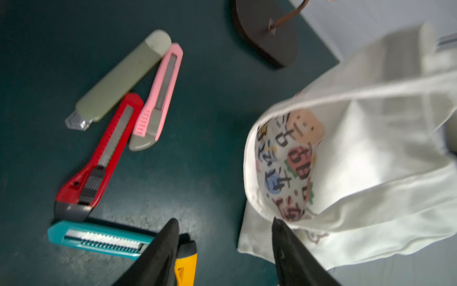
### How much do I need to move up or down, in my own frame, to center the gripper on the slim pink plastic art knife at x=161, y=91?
Shift 4.2 centimetres up to line up.

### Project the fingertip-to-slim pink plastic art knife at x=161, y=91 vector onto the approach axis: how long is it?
The slim pink plastic art knife at x=161, y=91: 16.9 centimetres.

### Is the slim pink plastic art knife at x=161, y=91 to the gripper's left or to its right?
Left.

